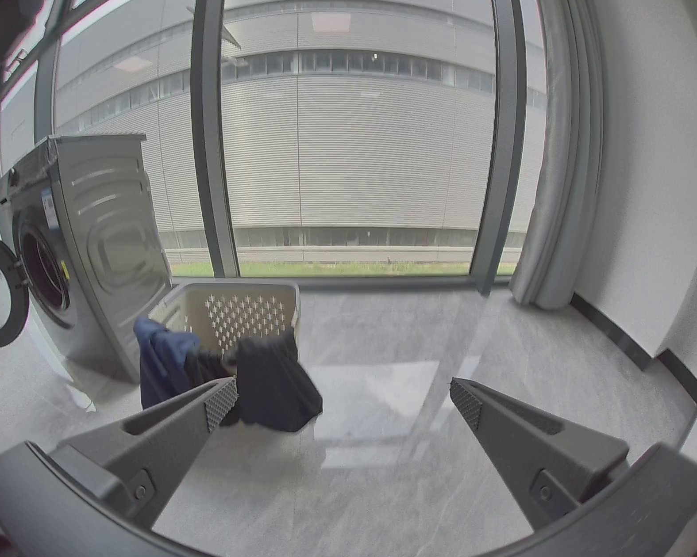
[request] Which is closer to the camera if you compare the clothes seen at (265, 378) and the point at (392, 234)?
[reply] The clothes seen at (265, 378), I think.
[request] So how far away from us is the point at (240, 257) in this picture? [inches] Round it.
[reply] It's 49 inches away.
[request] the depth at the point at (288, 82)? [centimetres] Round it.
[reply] Depth: 83 centimetres.
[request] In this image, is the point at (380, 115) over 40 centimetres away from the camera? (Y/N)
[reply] Y
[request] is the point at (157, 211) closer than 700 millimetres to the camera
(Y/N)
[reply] N
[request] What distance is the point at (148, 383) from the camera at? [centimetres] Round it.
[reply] Around 39 centimetres.
